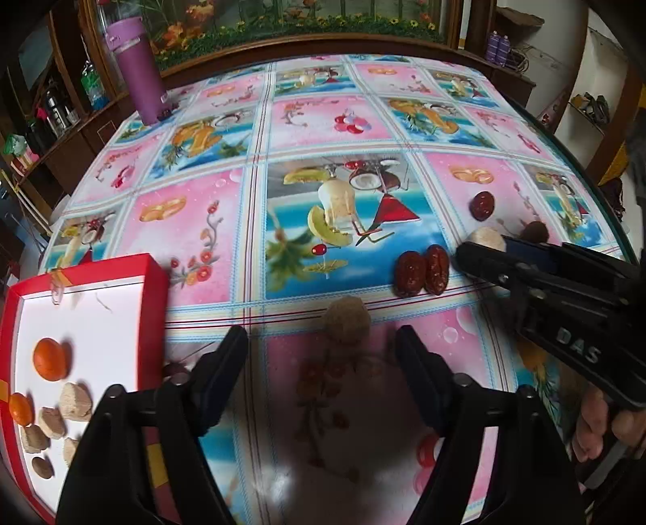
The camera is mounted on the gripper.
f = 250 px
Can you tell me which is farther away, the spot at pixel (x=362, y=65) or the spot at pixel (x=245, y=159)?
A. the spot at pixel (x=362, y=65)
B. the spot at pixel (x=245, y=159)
A
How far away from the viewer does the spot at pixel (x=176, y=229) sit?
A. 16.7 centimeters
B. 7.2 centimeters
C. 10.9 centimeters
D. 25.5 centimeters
A
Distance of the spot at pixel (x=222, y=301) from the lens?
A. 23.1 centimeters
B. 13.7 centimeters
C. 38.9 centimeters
B
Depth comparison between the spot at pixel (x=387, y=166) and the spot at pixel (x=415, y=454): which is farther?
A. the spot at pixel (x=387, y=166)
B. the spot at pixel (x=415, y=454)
A
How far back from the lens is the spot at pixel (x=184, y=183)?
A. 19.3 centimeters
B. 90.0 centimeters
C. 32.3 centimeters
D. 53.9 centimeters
A
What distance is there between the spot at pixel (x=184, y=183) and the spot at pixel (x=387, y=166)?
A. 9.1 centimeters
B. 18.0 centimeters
B
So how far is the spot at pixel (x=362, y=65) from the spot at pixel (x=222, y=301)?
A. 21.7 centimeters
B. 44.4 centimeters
B
